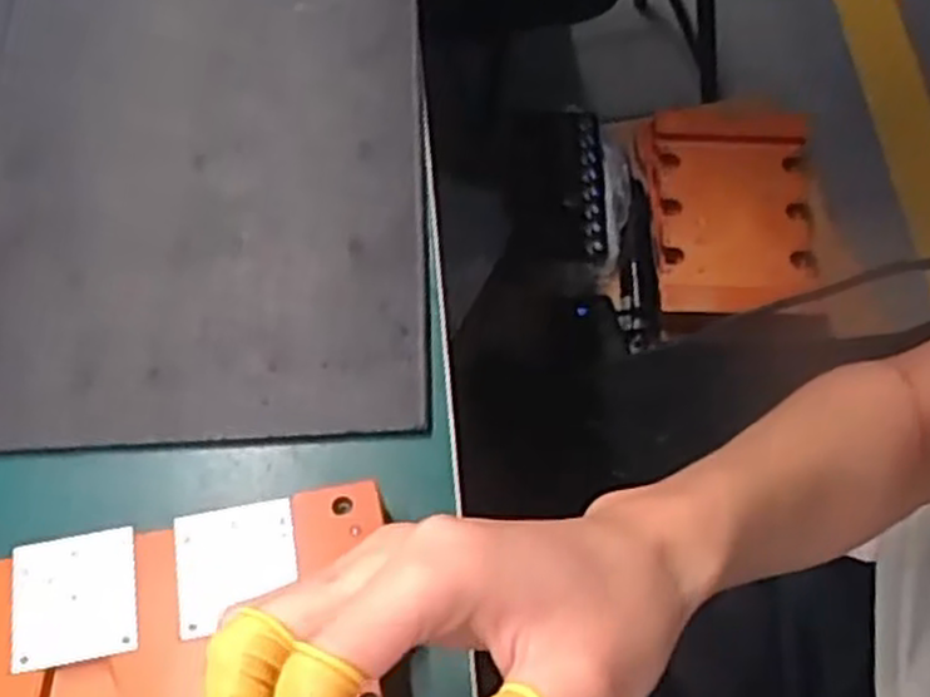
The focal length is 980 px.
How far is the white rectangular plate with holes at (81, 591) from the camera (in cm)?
37.0
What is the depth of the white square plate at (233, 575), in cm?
37.9
